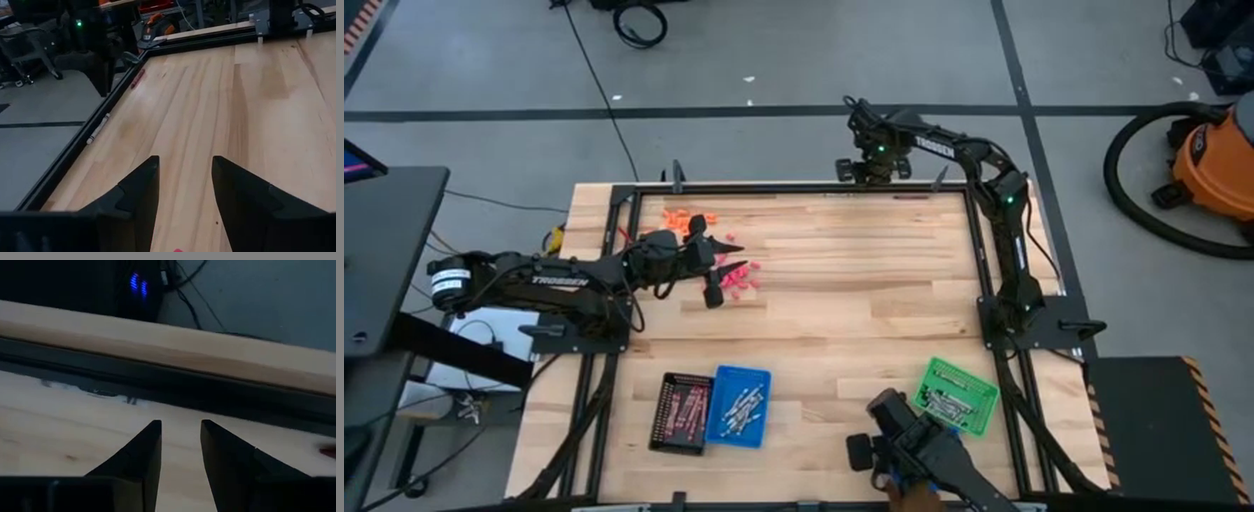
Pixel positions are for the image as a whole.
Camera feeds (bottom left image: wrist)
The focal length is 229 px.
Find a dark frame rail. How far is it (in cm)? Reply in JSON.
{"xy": [146, 376], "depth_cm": 13.4}
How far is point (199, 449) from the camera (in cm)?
15.6
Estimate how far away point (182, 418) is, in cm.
15.4
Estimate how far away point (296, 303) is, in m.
0.144
